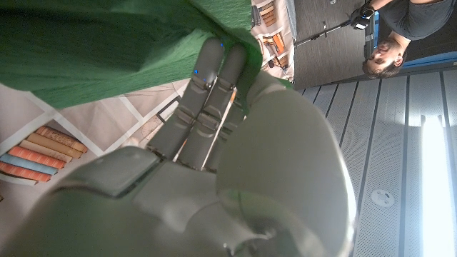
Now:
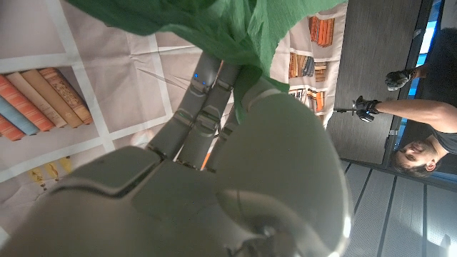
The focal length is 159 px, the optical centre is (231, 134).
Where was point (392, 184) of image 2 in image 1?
[378, 87]
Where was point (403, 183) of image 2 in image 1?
[387, 83]
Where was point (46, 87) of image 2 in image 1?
[46, 140]
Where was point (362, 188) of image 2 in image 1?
[350, 104]
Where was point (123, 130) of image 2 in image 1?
[112, 145]
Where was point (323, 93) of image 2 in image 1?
[279, 34]
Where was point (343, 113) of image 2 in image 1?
[317, 38]
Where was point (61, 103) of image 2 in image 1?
[61, 146]
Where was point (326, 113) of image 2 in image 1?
[288, 51]
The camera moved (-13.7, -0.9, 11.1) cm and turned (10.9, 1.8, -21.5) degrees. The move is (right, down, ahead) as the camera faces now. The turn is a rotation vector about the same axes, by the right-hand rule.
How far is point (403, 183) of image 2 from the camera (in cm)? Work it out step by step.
In image 1: (387, 83)
Lens distortion: small
With the camera's turn undone = (387, 83) rotated by (-10.9, -1.8, 21.5) degrees = (378, 172)
Shift in x = 378 - 403 = -25 px
Pixels from centre = 378 - 231 = 147 px
Depth = (focal length * move right - pixels from centre * move ahead) / shift = (159 * (-13.7) - 147 * 11.1) / (-25) = (-2178.3 - 1631.7) / (-25) = -3810 / (-25) = 152.4 cm
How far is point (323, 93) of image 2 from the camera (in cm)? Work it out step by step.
In image 1: (279, 34)
Lens distortion: small, but non-square pixels can throw off triangulation
Estimated depth ~ 96.6 cm
